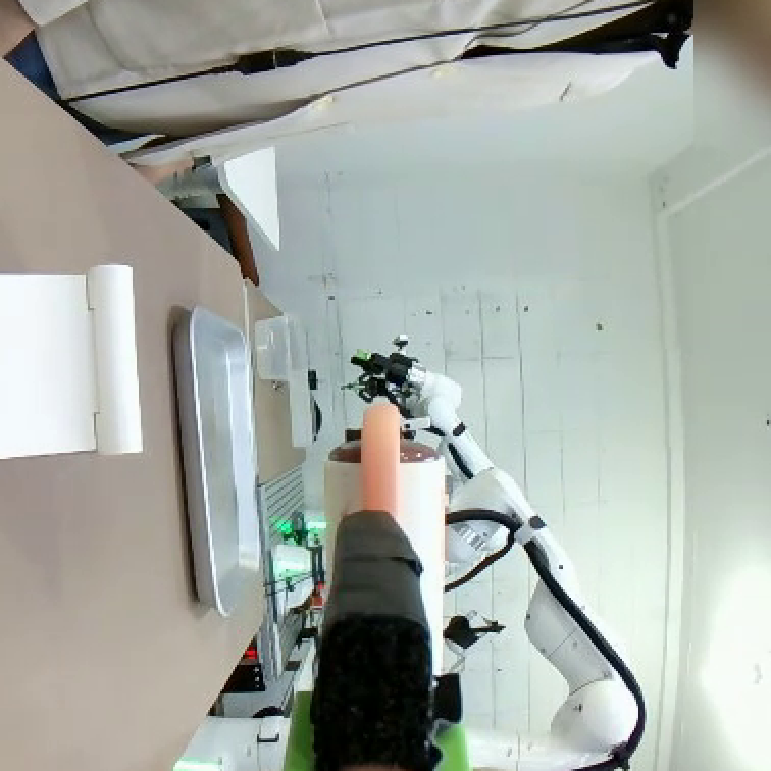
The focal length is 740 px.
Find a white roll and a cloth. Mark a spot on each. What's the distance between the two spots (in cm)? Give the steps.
White roll: pixel (111, 304), depth ≈ 39.4 cm
Cloth: pixel (107, 39), depth ≈ 55.9 cm
Difference across the image ≈ 30.8 cm
Depth difference = 55.9 − 39.4 = 16.5 cm
Distance = √(difference across the image² + depth difference²) = √(30.8² + 16.5²) = 34.9 cm
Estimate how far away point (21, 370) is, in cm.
37.8
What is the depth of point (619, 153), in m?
3.25
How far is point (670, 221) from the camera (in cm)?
340.8
